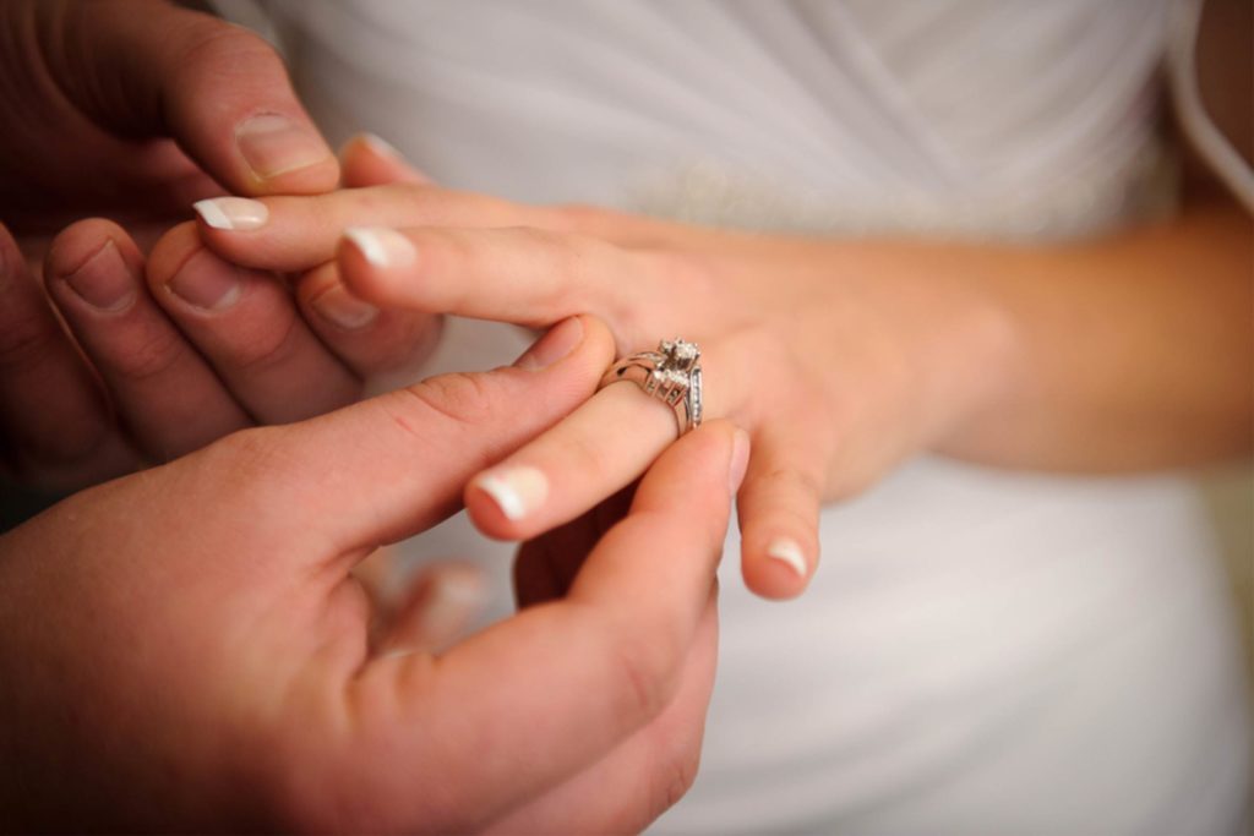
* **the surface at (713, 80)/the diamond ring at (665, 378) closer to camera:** diamond ring at (665, 378)
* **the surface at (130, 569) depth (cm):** 17.1
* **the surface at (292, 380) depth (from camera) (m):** 0.235
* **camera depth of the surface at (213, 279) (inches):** 8.4
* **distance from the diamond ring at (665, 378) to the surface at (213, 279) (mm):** 91
